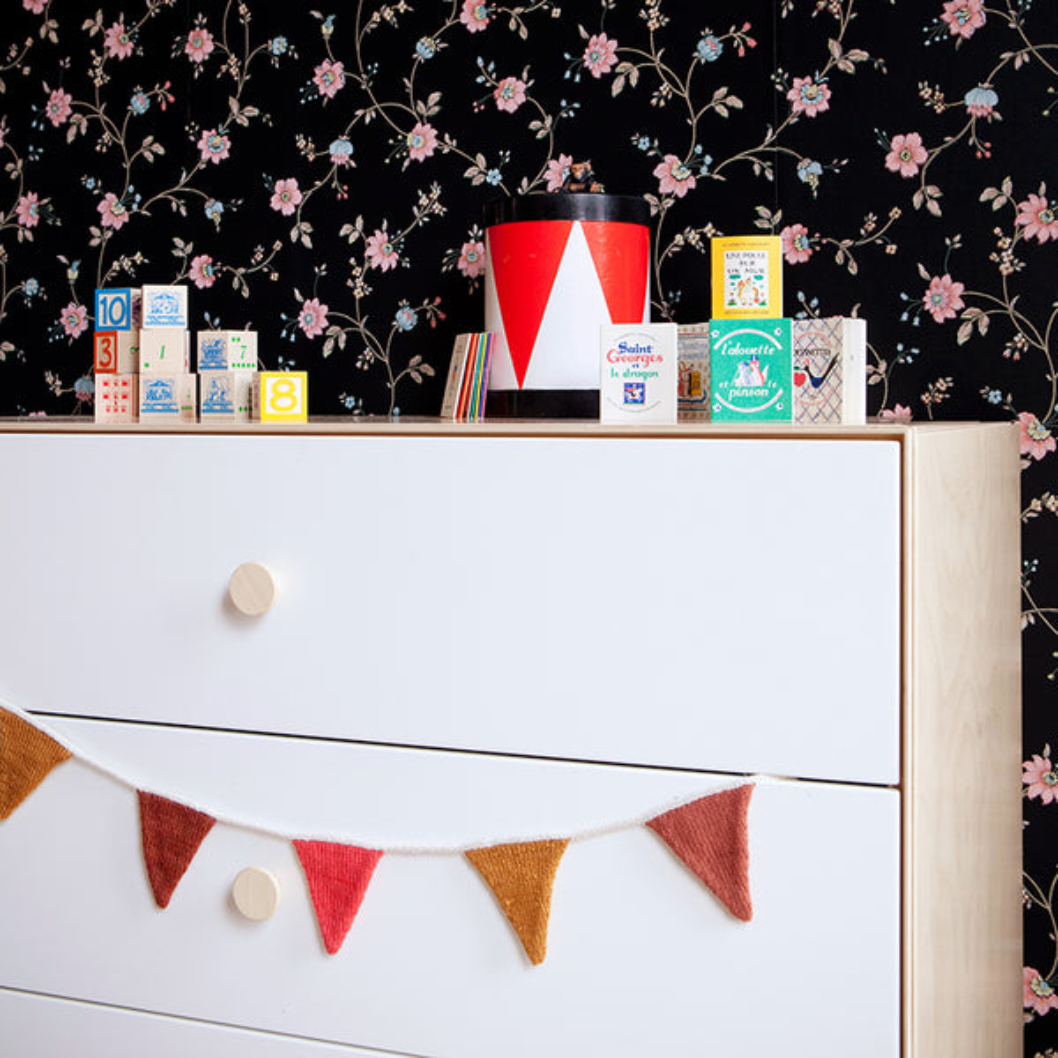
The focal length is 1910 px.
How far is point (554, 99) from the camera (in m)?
2.038
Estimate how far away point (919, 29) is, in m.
1.906
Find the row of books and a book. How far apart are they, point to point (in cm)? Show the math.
Row of books: pixel (737, 372), depth ≈ 164.4 cm
Book: pixel (831, 371), depth ≈ 165.3 cm
Offset in the image plane ≈ 8.2 cm
Depth offset = 165.3 - 164.4 = 0.9 cm
Straight-line distance = sqrt(offset in the image plane^2 + depth offset^2) = sqrt(8.2^2 + 0.9^2) = 8.2 cm
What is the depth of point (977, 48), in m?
1.884
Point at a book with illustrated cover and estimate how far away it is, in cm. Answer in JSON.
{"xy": [750, 371], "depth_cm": 164.1}
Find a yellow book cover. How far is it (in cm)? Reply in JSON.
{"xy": [746, 277], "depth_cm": 168.3}
